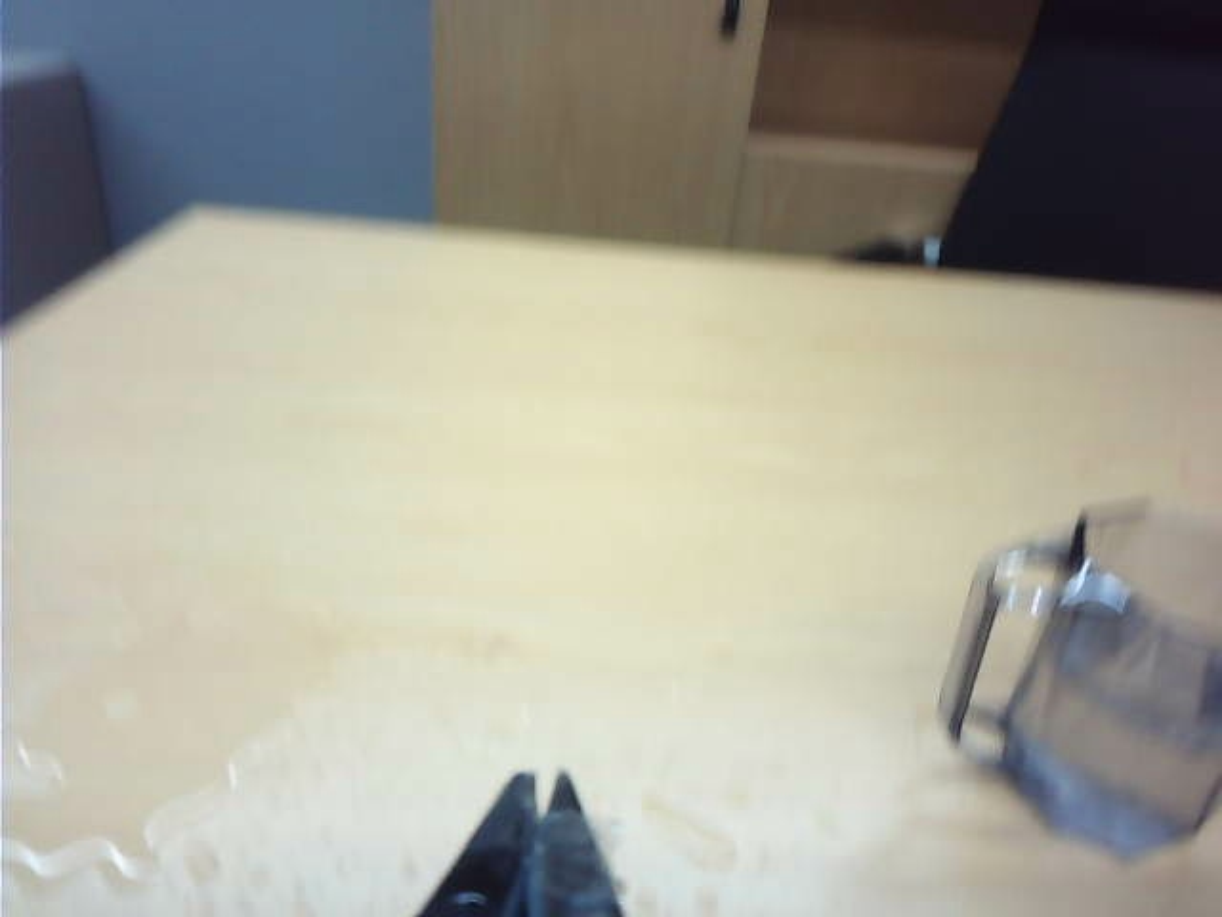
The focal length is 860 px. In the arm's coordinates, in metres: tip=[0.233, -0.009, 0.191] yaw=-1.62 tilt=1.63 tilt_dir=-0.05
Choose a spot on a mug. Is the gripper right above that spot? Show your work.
Mug: pixel (1098, 690)
Where the gripper would land: below the image
Error right in the image ≈ 0.165 m
Error up in the image ≈ 0.149 m
Image right, in the arm's axes = (cos(yaw), sin(yaw)) = (cos(-1.62), sin(-1.62)) = (-0.049, -0.999)
Image up, in the arm's axes = (-sin(yaw), cos(yaw)) = (0.999, -0.049)
Move = error right * image right + error up * image up = 0.165 * (-0.049, -0.999) + 0.149 * (0.999, -0.049) = (0.141, -0.172) m
New position = tip + move = (0.233, -0.009) + (0.141, -0.172) = (0.374, -0.181) m
Distance to move = sqrt(0.141^2 + (-0.172)^2) = 0.222 m
Lined up (within 0.02 m)? 0.222 >= 0.02, so no
